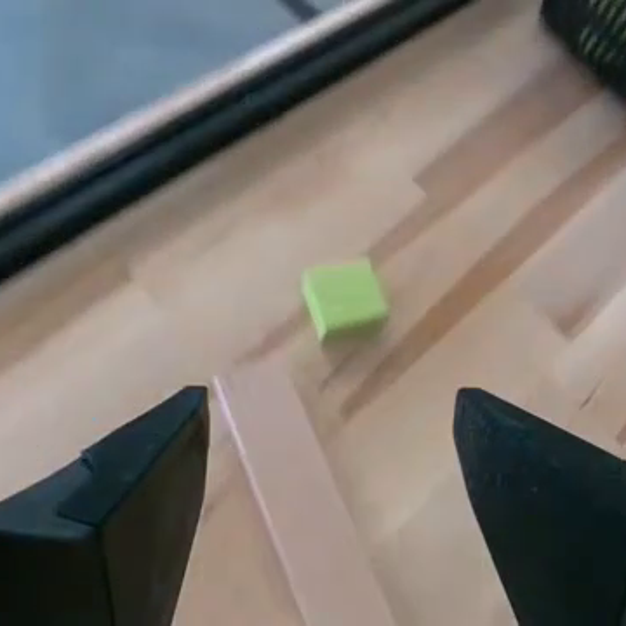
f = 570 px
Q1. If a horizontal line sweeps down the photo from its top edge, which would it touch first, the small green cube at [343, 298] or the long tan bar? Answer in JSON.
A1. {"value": "the small green cube"}

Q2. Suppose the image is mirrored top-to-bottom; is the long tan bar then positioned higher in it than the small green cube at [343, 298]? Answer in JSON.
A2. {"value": "yes"}

